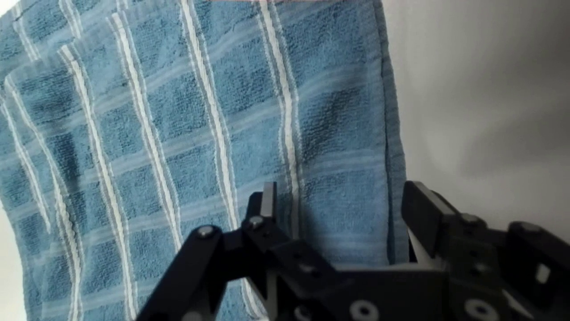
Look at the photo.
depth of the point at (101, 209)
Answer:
Approximately 10.2 in.
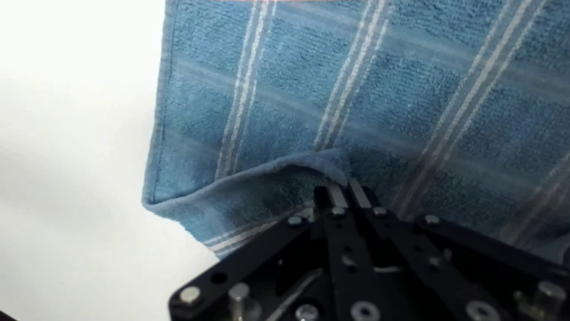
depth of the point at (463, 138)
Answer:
Approximately 6.2 in.
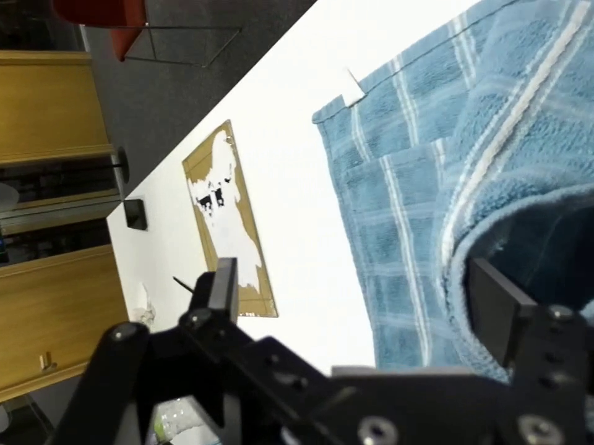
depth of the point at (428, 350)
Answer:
Approximately 15.1 in.
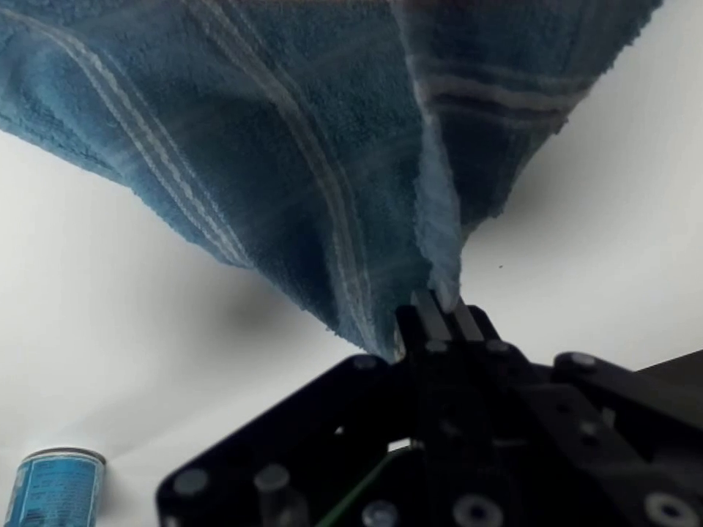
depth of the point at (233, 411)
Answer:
Approximately 16.1 in.
